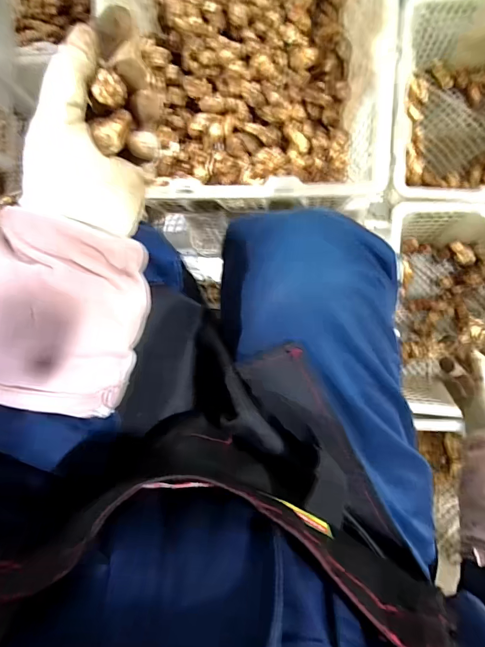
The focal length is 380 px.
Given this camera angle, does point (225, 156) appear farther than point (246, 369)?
Yes

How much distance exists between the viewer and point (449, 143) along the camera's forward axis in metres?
0.768

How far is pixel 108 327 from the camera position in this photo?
255 mm

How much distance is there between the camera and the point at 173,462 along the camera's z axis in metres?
0.300

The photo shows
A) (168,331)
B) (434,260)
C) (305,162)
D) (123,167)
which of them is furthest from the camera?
(434,260)

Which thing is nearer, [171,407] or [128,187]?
[128,187]

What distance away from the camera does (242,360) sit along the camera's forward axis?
1.079ft

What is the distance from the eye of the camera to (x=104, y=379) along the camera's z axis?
0.857ft

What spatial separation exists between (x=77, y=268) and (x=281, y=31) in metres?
0.501

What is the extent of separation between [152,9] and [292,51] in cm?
21.4

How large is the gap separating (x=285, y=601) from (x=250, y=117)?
0.582 m

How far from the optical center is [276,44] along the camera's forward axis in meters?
0.524

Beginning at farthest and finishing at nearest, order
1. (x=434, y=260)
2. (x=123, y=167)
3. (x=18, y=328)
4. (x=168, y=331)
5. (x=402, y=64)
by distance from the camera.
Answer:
(x=434, y=260), (x=402, y=64), (x=168, y=331), (x=123, y=167), (x=18, y=328)

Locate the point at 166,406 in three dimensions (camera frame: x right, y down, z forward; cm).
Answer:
(-7.4, 8.0, 36.2)

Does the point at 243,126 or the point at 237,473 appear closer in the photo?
the point at 237,473

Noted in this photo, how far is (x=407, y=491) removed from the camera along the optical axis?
0.327 meters

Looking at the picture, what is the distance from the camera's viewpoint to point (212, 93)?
566 mm

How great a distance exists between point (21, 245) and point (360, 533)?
0.304m

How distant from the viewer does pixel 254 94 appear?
0.528 metres

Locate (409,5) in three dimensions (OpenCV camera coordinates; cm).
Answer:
(28.5, -54.4, 64.5)

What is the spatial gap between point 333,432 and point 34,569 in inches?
7.91

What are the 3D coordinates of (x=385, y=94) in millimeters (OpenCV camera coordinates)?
(159, -254, 417)

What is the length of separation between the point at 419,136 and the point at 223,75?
1.479ft
